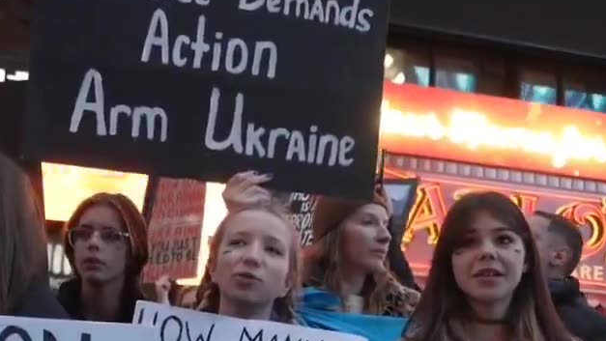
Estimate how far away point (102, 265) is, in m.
3.182
